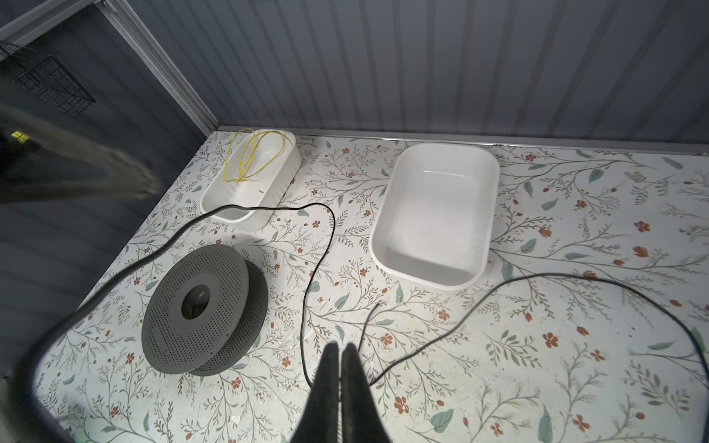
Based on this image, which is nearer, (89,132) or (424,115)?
(424,115)

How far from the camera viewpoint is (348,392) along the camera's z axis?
0.226 feet

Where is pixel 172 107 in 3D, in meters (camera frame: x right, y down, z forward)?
(-0.512, -0.308, 0.754)

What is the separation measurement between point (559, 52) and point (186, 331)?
705mm

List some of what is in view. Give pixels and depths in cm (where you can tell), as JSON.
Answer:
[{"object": "black cable", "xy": [545, 274]}, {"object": "empty white tray", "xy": [437, 206], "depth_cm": 45.4}, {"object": "yellow cord", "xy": [246, 157]}]

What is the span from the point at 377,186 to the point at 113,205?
697 millimetres

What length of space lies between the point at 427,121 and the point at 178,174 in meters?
0.76

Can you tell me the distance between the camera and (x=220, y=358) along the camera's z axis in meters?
0.42

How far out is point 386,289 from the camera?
408 millimetres

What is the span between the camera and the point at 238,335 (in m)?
0.44

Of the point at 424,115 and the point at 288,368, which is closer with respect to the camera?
the point at 288,368

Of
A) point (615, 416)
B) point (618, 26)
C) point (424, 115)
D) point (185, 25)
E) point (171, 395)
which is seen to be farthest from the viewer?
point (185, 25)

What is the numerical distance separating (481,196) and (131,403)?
692mm

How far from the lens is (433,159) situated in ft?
1.53

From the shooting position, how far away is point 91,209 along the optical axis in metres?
0.62

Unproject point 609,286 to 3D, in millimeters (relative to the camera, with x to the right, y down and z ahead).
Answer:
(357, 88, 330)

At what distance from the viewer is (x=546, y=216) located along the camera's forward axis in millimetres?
396

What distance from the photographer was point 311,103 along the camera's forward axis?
0.64m
